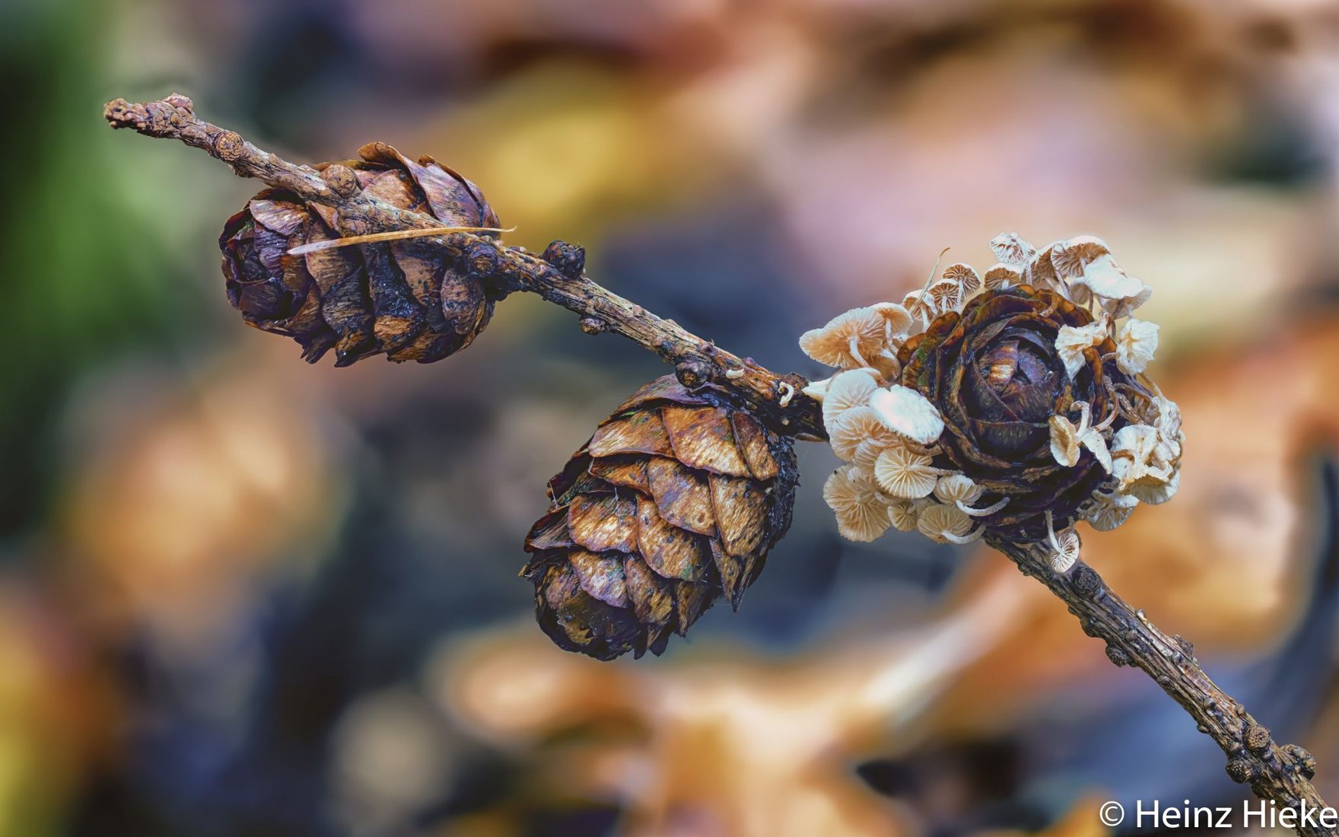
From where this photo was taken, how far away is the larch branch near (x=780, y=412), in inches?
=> Estimated at 4.7 in.
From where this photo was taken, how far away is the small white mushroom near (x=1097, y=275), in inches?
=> Estimated at 4.3 in.
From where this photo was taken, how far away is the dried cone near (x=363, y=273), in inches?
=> Estimated at 4.6 in.
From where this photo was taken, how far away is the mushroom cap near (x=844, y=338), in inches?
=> Estimated at 4.5 in.
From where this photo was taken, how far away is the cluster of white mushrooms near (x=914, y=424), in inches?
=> Estimated at 4.2 in.
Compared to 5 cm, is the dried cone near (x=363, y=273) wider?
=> No.
